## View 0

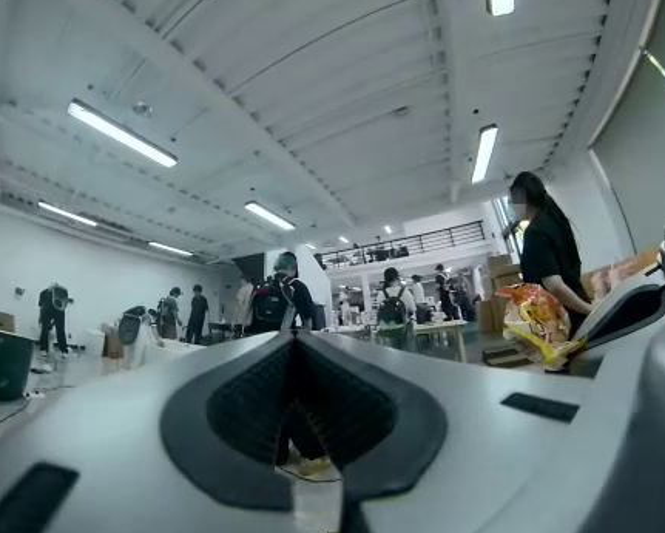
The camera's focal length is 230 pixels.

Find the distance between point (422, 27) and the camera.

Approximately 1.18m.

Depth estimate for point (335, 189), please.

3.54m or so.

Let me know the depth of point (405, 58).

The depth is 1.45m.

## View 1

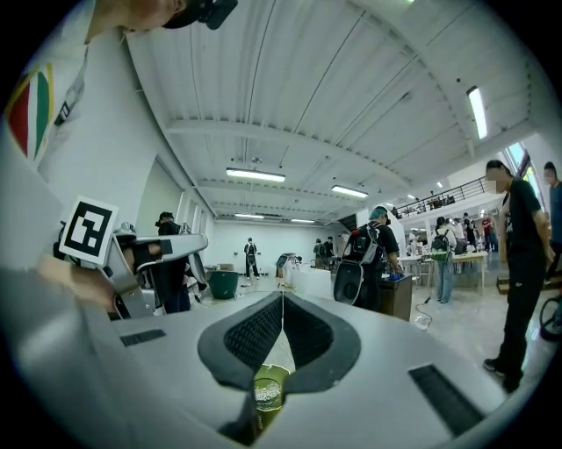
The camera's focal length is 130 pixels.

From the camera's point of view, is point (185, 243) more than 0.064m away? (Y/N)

Y.

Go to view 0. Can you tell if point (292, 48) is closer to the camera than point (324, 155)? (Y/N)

Y.

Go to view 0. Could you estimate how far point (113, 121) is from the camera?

The depth is 1.21m.

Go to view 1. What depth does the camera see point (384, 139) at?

Maybe 1.75m.

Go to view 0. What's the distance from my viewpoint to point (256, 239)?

5.09m from the camera.

